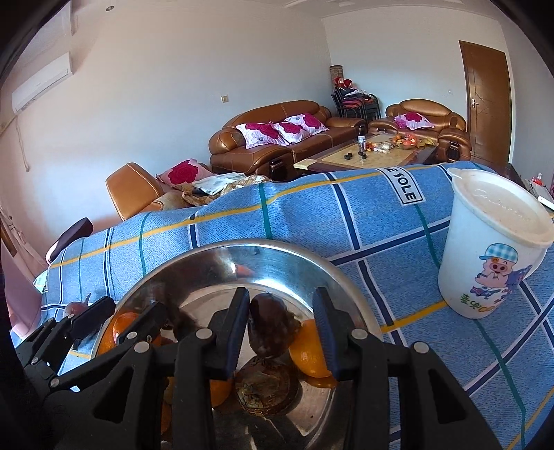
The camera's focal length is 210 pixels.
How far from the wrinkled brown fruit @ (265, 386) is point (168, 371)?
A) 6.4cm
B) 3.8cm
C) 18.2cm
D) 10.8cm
A
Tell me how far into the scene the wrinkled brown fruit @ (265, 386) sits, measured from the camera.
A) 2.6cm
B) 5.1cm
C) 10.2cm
C
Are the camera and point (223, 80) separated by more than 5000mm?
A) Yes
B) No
B
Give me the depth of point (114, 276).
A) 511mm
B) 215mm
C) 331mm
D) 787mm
B
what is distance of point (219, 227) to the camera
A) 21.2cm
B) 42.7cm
A
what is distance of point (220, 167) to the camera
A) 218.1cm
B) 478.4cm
A
